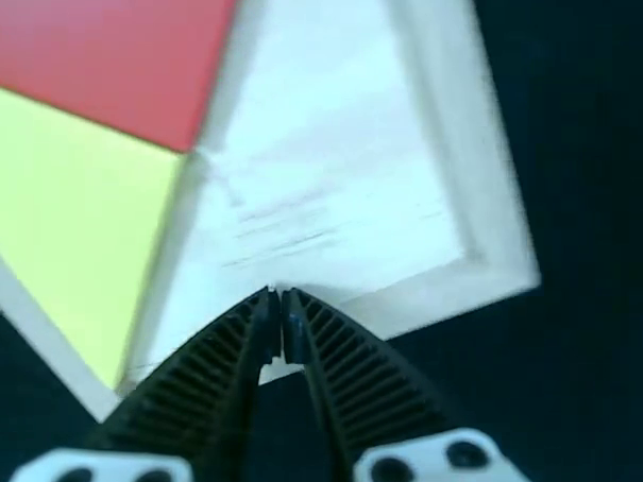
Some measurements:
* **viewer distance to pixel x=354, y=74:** 108 mm
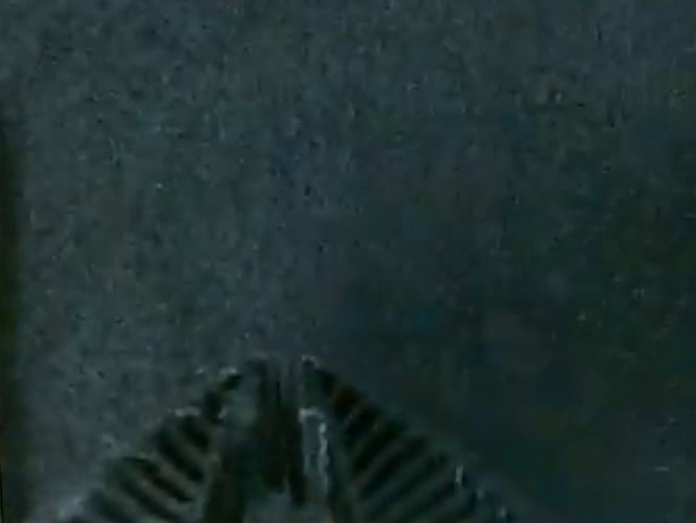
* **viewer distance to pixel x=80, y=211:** 142 mm
